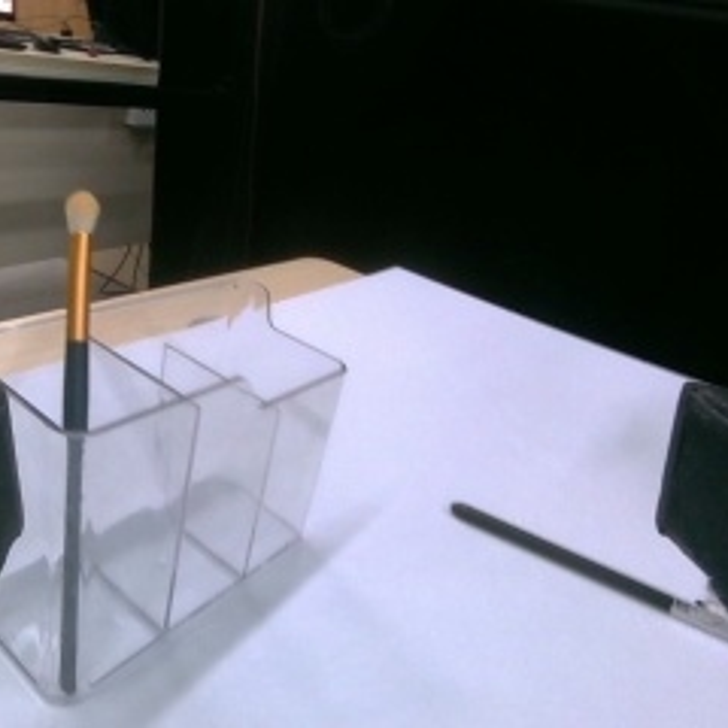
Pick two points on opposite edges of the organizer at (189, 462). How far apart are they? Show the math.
True span ≈ 11.4 cm
Opposite edges: (128, 302), (184, 619)
Apparent span = sqrt((184 - 128)^2 + (619 - 302)^2) = 322 px
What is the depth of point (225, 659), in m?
0.227
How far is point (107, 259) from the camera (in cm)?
218.4
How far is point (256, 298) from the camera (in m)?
0.277
